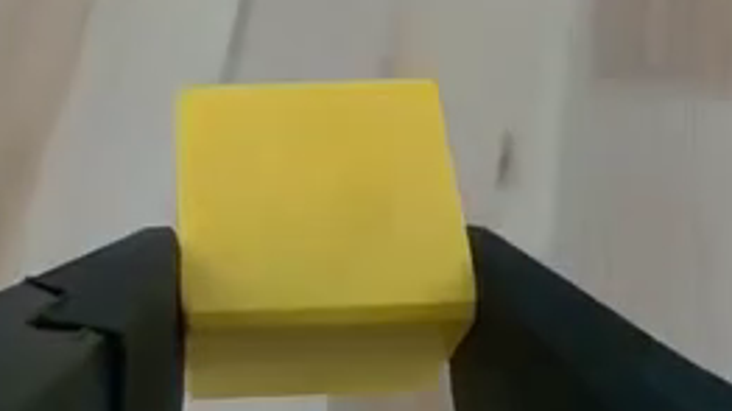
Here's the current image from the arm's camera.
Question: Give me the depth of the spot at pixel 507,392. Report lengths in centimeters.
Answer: around 8.7cm

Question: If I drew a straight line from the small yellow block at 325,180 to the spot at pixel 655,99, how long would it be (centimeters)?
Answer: around 16.2cm

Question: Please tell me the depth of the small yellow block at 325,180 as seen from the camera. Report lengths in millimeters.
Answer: around 99mm

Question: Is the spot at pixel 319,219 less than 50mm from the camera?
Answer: nope

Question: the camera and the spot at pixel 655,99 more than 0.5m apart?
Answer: nope

